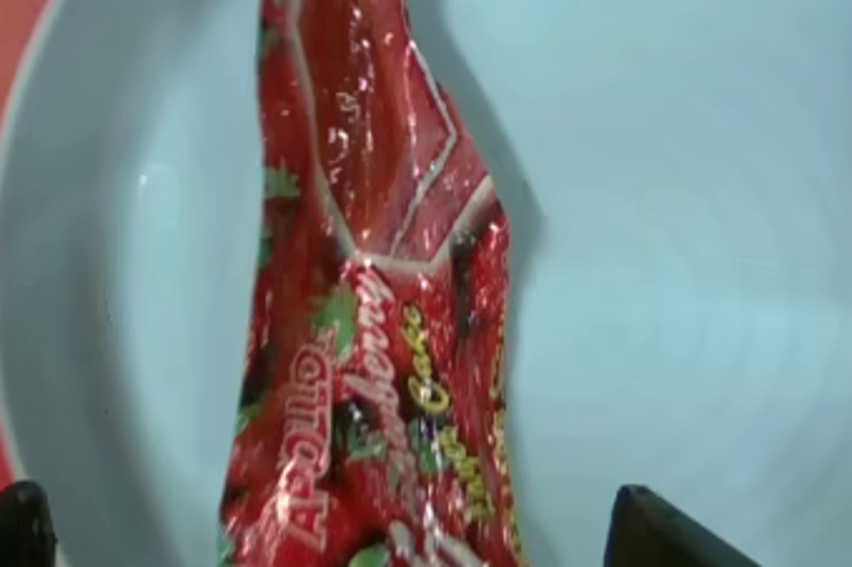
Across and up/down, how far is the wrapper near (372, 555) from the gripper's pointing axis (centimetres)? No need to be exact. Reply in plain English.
To center the wrapper near (372, 555) on the tool axis, the gripper moves 1 cm to the right and 4 cm down.

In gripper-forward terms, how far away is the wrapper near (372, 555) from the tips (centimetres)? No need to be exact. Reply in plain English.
Along the tool axis, the wrapper near (372, 555) sits beyond the tool tip by 3 cm.

